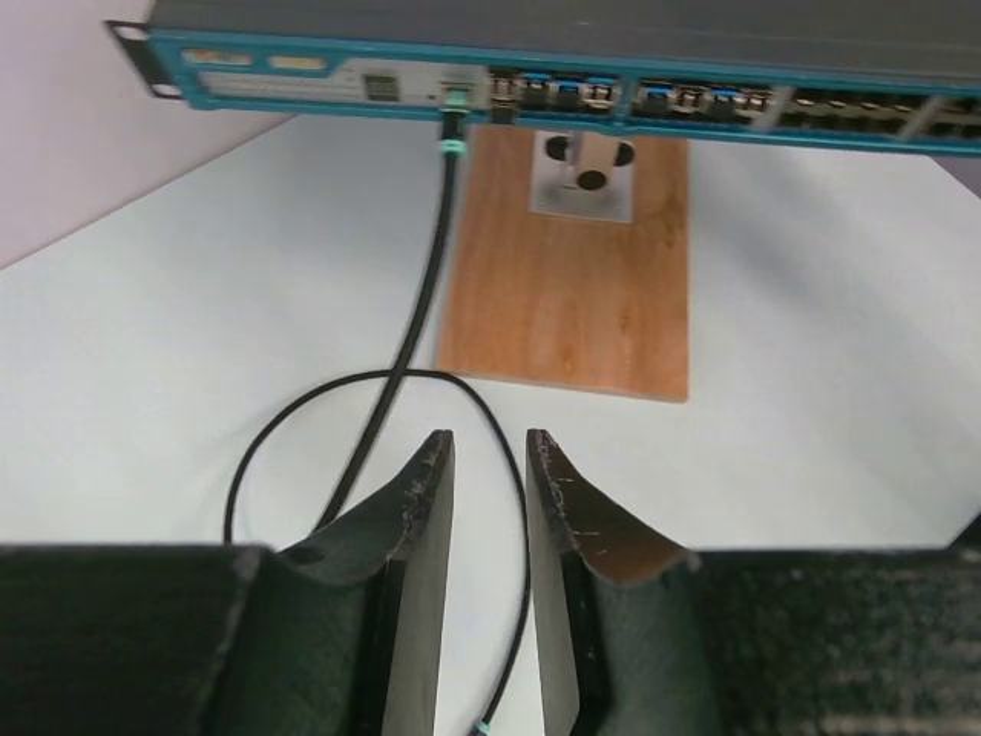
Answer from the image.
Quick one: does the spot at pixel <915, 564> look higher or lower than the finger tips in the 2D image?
Lower.
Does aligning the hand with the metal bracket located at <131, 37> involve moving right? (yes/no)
No.
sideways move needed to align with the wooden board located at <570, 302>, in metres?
0.071 right
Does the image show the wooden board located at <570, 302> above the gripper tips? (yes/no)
Yes.
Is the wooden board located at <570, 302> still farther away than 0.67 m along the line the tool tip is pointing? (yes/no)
No.
